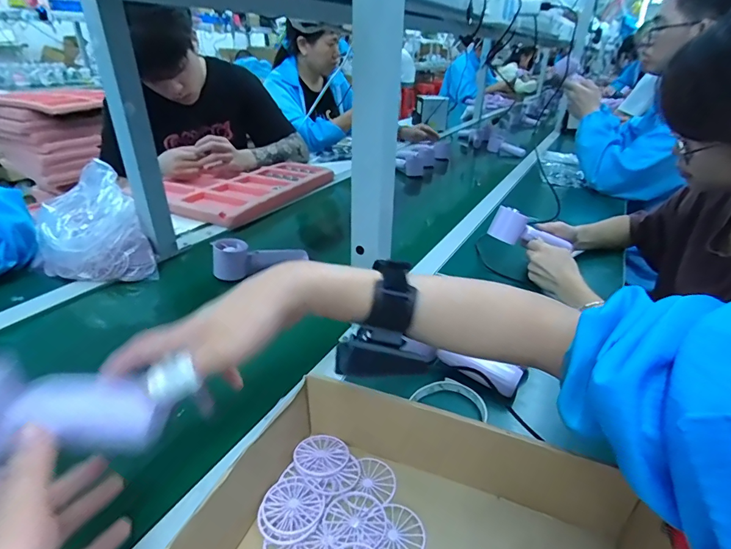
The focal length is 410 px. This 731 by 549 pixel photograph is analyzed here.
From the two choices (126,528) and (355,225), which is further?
(355,225)

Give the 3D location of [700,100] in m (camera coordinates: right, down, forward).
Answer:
(0.397, -0.206, 0.471)

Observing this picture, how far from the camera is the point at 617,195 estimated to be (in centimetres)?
117.0

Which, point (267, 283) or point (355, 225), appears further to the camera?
point (355, 225)

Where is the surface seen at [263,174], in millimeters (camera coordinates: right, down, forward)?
(-284, -278, 1163)

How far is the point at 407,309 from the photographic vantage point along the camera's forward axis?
12.78 inches

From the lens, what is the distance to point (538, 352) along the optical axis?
334 millimetres

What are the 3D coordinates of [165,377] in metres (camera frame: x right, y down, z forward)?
(-0.128, 0.066, 0.268)

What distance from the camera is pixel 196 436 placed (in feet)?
1.168

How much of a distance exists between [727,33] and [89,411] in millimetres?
700

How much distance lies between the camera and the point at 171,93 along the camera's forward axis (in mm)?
1072

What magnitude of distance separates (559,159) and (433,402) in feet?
4.523

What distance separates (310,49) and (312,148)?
36.8 cm

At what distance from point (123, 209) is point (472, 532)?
729 mm

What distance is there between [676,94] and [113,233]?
830 millimetres

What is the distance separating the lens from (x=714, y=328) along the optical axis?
23.1cm

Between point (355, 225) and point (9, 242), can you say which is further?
point (9, 242)

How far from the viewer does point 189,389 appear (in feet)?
0.888

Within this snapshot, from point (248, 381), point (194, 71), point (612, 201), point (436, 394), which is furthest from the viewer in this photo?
point (612, 201)

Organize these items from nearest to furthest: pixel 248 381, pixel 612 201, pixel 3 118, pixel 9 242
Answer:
pixel 248 381 < pixel 9 242 < pixel 612 201 < pixel 3 118

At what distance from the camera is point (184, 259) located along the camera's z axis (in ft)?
2.606

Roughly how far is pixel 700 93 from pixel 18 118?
67.54 inches

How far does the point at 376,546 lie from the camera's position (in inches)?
12.61
